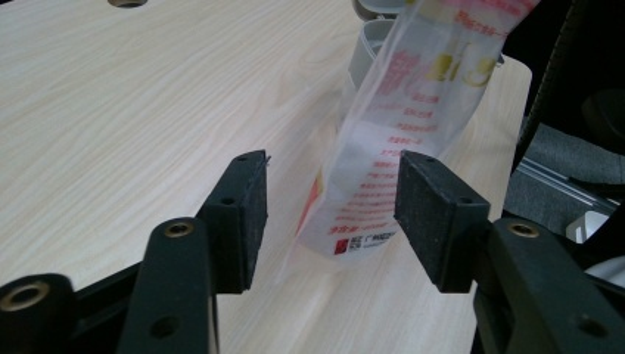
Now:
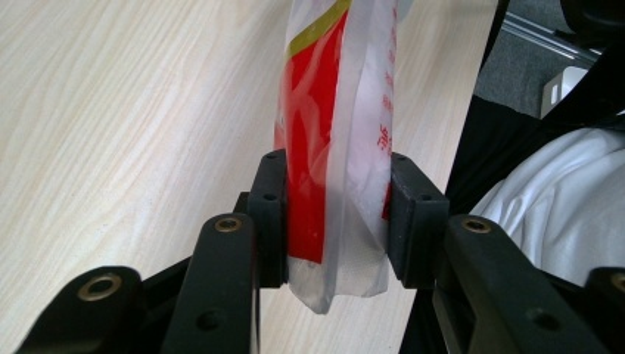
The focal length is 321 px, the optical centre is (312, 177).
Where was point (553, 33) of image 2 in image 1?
[567, 179]
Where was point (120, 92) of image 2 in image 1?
[152, 141]
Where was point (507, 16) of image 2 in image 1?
[523, 159]
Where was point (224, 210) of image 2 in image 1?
hidden
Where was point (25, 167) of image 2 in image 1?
[31, 194]
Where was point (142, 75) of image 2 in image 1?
[177, 131]
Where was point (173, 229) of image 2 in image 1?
hidden
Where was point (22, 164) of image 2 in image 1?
[30, 191]
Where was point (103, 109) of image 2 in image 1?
[131, 154]
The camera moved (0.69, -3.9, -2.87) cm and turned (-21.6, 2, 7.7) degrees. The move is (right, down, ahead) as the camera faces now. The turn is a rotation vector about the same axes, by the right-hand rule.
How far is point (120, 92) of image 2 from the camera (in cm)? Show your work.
Match in image 1: (152, 141)
Lens distortion: small
Corrected for the turn = (152, 141) rotated by (21.6, -2, -7.7) degrees = (106, 32)
Parallax in y = 32 - 92 = -60 px
Pixels from centre = 32 - 177 = -145 px
Depth = (focal length × move down - pixels from centre × move ahead) / parallax = (321 × (-3.9) - (-145) × (-2.87)) / (-60) = (-1251.9 - 416.15) / (-60) = -1668.05 / (-60) = 27.8 cm
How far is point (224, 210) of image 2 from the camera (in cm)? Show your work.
Match in image 1: hidden, so can't triangulate
Depth by eye ≈ 26.7 cm
